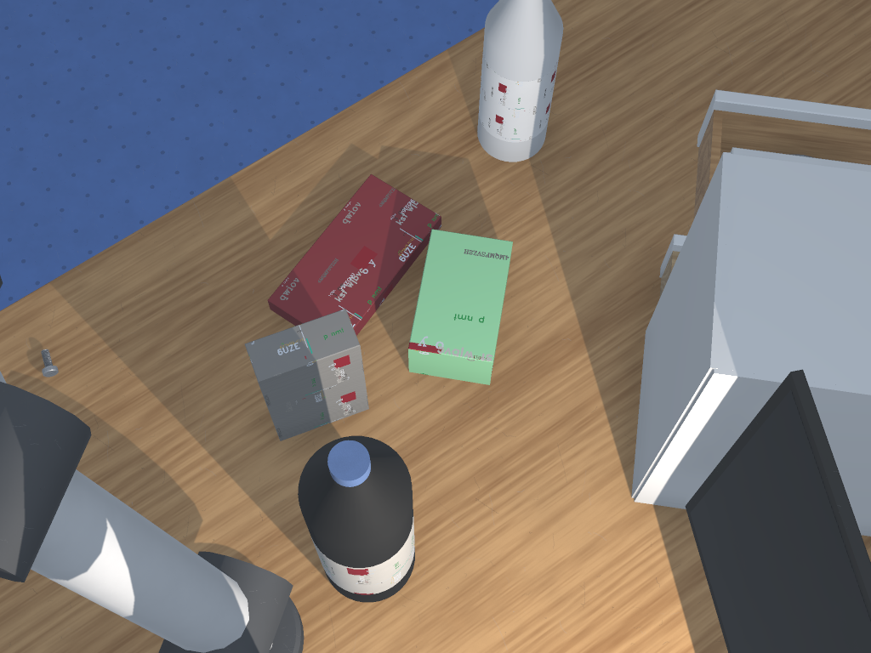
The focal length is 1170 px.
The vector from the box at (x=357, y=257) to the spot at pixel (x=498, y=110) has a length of 209 millimetres.
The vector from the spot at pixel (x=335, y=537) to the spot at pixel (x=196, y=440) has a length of 326 millimetres.
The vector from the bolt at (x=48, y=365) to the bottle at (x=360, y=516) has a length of 470 millimetres.
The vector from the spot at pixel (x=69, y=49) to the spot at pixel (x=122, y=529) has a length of 1669 millimetres.
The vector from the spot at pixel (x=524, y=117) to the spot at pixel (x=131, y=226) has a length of 1068 millimetres.
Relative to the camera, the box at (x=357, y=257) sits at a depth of 1214 millimetres.
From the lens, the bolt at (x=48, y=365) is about 1180 millimetres away.
